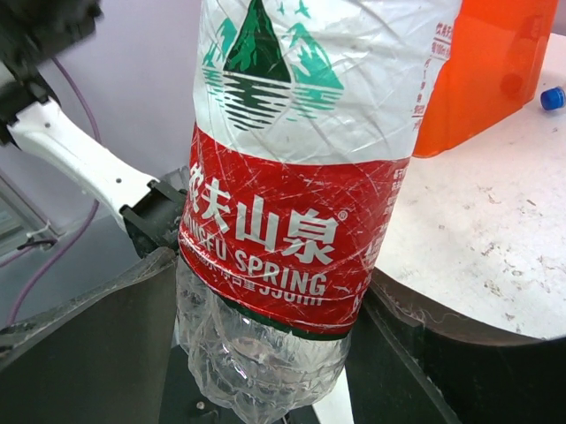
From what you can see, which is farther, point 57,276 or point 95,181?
point 57,276

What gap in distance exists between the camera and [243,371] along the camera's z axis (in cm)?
10.4

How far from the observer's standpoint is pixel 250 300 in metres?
0.095

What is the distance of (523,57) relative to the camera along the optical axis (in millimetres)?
555

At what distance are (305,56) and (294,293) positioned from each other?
0.052 m

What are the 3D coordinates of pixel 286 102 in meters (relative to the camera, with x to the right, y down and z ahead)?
(0.001, -0.022, 0.078)

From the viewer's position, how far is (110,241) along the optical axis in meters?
0.661

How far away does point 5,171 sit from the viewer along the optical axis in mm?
626

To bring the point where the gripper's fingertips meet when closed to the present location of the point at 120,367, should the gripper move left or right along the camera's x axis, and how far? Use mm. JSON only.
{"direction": "left", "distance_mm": 27}

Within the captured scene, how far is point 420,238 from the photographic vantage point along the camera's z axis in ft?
1.601

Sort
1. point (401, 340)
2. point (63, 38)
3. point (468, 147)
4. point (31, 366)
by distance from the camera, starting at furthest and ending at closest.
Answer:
1. point (468, 147)
2. point (63, 38)
3. point (401, 340)
4. point (31, 366)

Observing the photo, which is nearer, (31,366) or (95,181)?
(31,366)

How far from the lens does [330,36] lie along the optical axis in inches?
2.88

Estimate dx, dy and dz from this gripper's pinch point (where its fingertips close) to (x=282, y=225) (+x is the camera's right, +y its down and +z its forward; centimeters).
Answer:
(1.0, -1.5, -6.2)

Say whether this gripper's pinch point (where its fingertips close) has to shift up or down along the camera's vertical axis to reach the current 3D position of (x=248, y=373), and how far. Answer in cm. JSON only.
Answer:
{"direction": "down", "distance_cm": 2.6}

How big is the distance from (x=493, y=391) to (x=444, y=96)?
0.536 meters

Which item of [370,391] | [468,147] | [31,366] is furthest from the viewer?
[468,147]

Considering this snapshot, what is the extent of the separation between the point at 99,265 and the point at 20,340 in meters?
0.625

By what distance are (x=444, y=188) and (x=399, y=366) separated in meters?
0.500

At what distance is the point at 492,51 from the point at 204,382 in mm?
566

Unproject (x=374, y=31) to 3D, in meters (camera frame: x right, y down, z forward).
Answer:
(0.017, -0.034, 0.073)

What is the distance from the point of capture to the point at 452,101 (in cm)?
53.3

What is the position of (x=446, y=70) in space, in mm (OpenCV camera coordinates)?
(208, -181, 496)

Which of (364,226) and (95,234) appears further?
(95,234)

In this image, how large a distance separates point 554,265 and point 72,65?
703 mm

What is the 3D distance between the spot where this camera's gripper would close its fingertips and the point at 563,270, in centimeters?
40.0

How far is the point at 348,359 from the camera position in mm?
123
